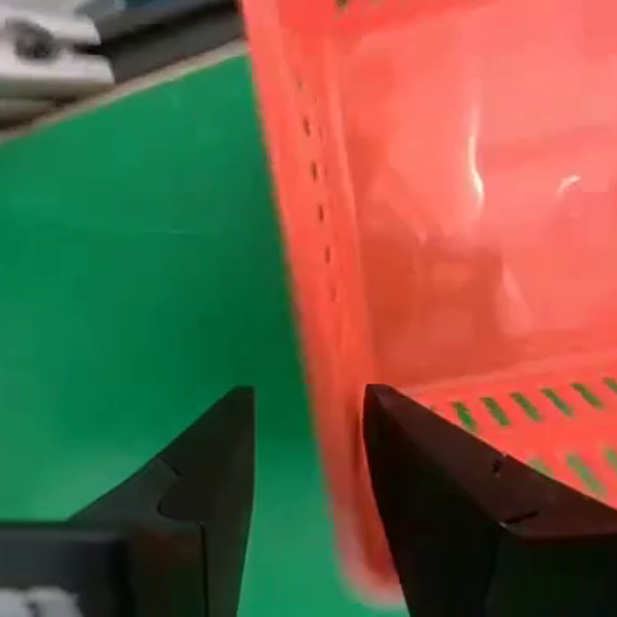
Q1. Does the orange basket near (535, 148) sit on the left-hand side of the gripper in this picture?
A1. Nope

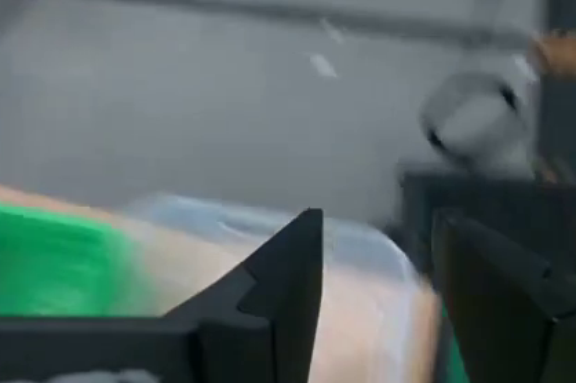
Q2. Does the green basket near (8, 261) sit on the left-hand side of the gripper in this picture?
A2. Yep

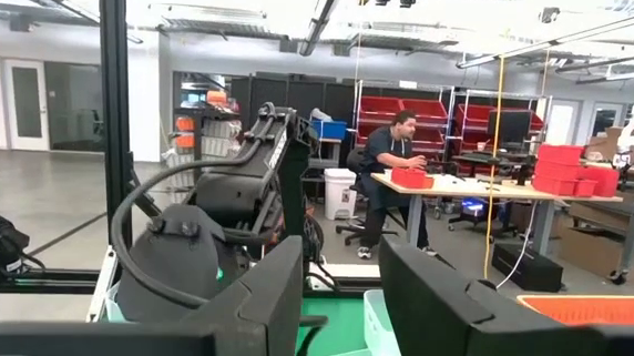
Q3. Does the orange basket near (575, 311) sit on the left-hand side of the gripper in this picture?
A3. Nope

